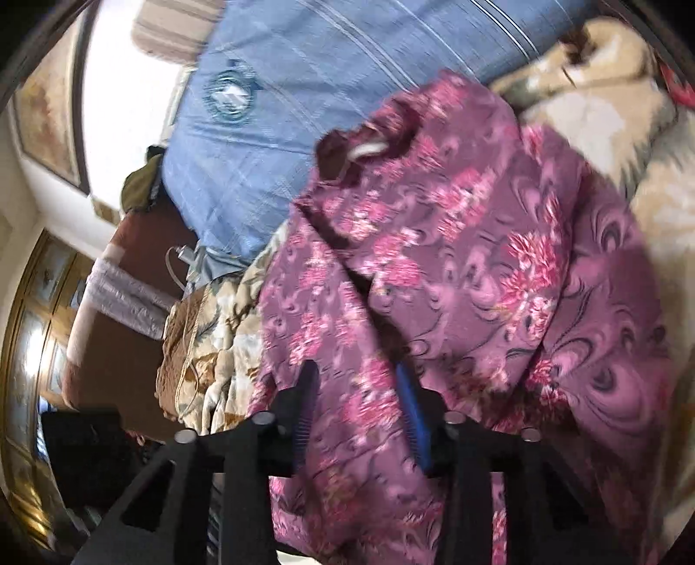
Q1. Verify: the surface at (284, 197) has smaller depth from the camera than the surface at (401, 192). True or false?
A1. false

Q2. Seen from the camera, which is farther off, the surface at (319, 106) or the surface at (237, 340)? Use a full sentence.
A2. Comparing how far the surface at (319, 106) and the surface at (237, 340) are from the camera, the farther is the surface at (237, 340).

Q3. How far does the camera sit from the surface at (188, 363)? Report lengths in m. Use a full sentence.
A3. The surface at (188, 363) is at a depth of 0.553 m.

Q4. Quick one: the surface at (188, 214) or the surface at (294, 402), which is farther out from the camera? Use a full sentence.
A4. For the surface at (294, 402) versus the surface at (188, 214), the deeper object is the surface at (188, 214).

